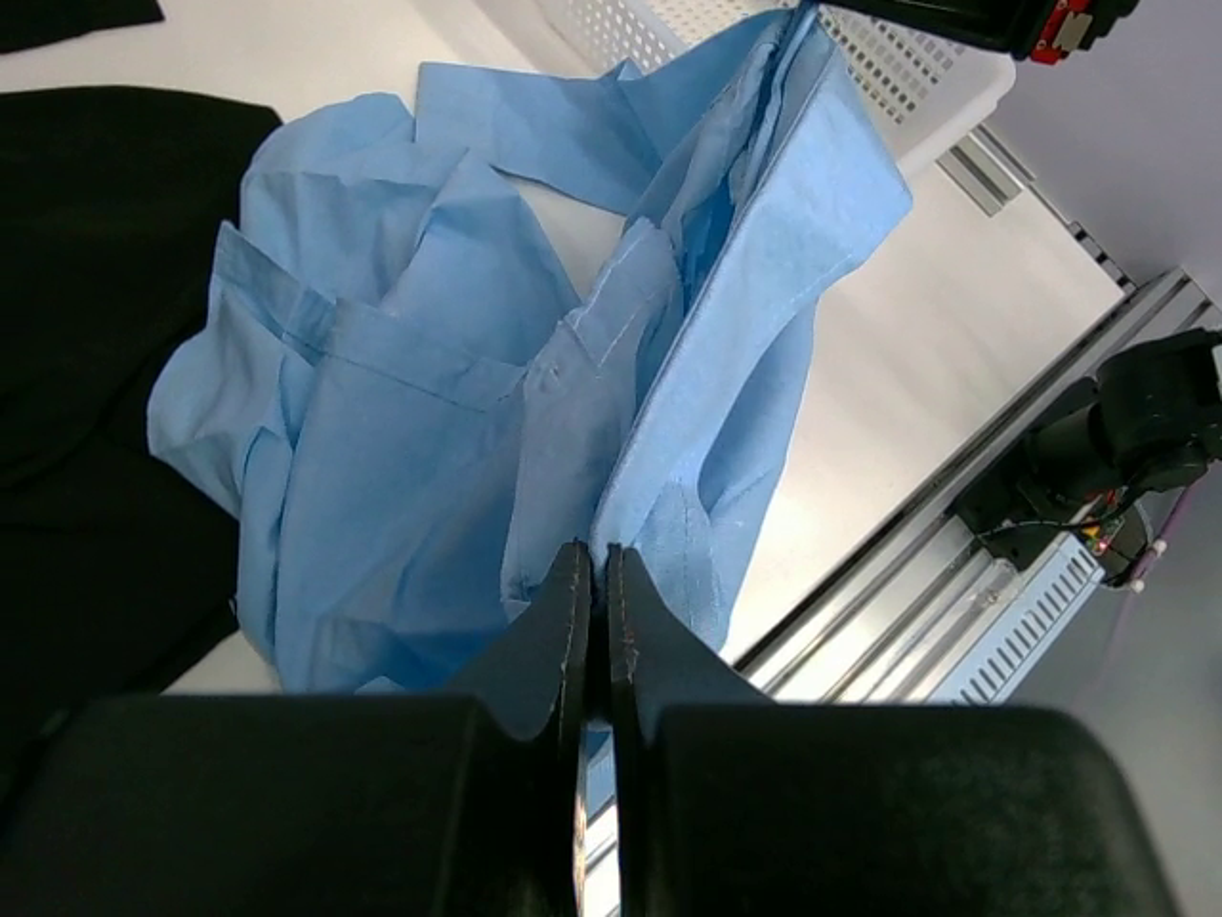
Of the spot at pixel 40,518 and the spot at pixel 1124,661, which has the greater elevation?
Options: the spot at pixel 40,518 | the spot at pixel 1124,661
the spot at pixel 40,518
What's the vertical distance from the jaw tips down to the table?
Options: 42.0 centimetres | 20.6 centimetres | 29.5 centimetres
29.5 centimetres
